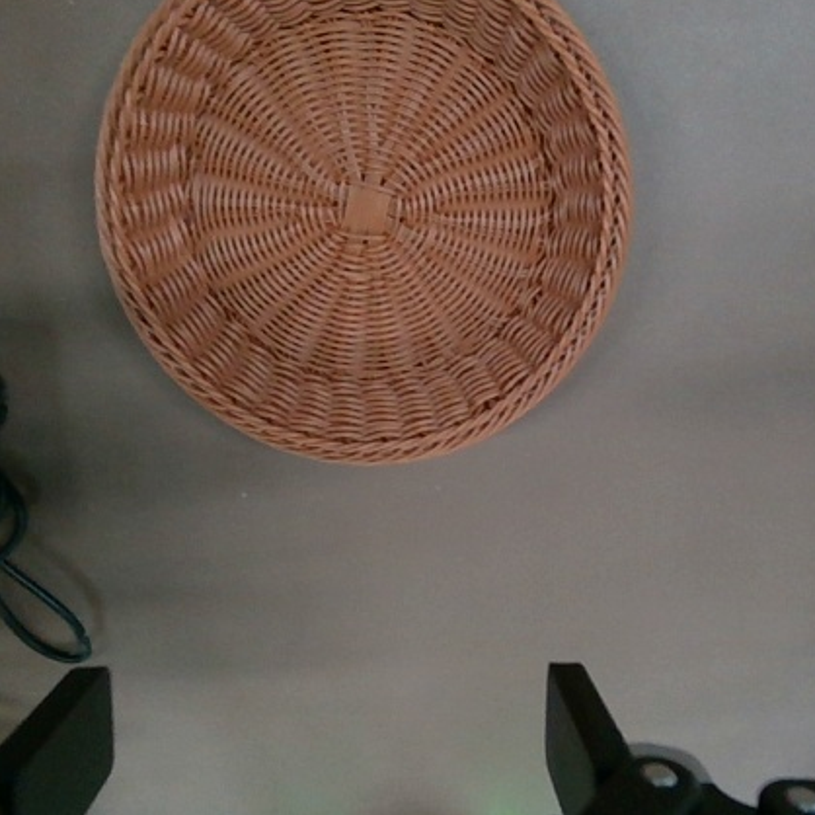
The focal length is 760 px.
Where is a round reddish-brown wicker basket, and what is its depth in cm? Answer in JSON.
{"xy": [365, 184], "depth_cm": 45.0}
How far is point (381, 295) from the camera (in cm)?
47.1
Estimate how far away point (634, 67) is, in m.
0.445
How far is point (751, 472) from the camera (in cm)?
53.2
